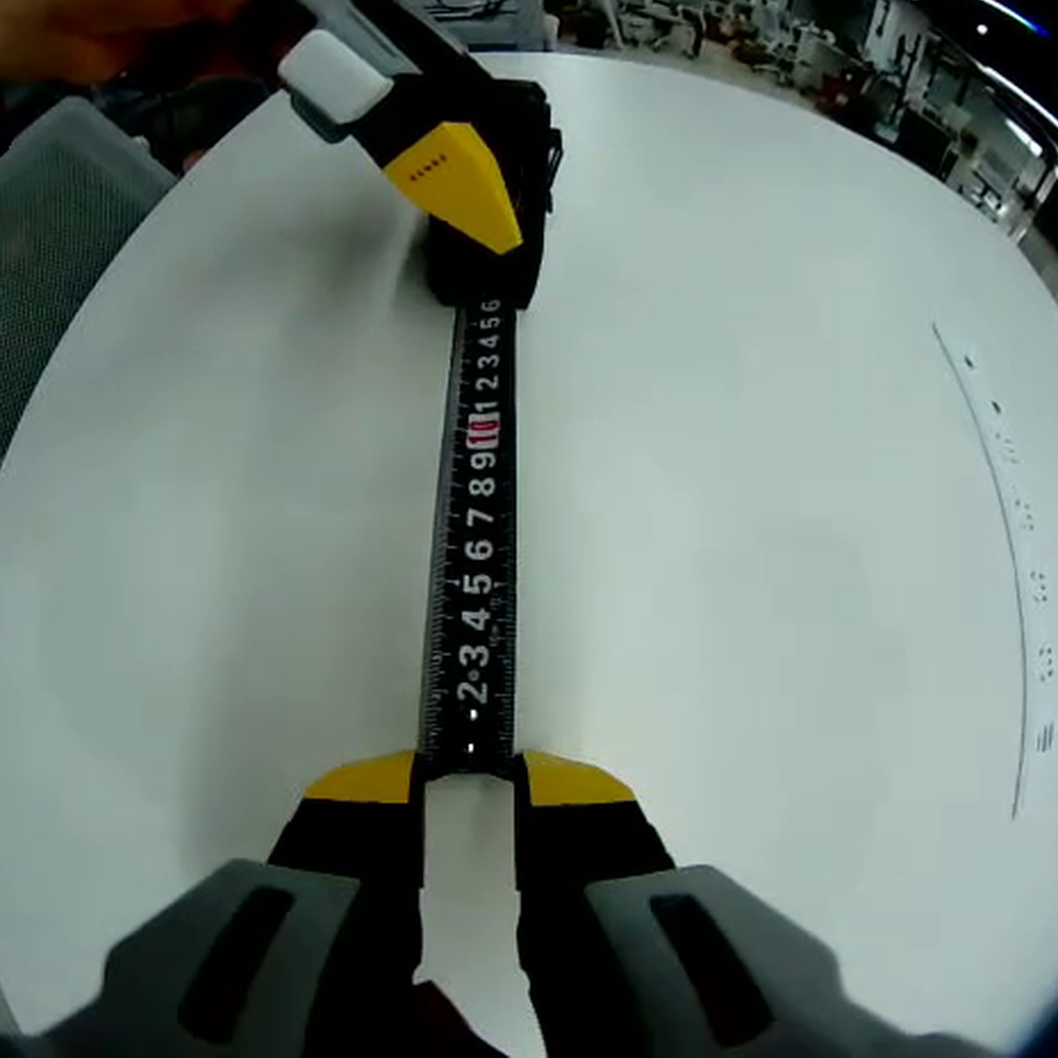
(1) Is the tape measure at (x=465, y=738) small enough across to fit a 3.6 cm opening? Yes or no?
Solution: Yes
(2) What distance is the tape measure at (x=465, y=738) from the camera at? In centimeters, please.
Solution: 11
